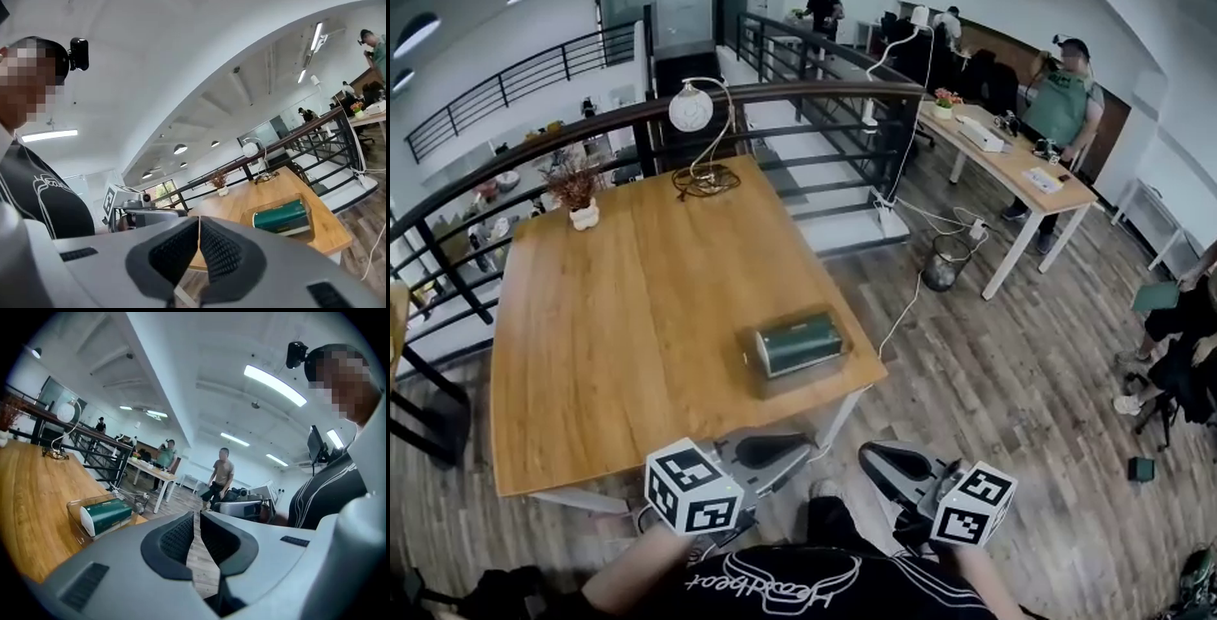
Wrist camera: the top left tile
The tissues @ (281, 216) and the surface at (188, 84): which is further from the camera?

surface at (188, 84)

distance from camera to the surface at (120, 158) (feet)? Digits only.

11.7

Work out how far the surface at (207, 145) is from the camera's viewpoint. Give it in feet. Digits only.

28.4

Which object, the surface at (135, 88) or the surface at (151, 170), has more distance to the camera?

surface at (151, 170)

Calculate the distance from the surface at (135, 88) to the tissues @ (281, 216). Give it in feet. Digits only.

11.1

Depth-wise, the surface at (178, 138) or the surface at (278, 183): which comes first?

surface at (278, 183)

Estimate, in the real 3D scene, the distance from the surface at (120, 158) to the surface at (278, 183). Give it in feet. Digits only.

13.9

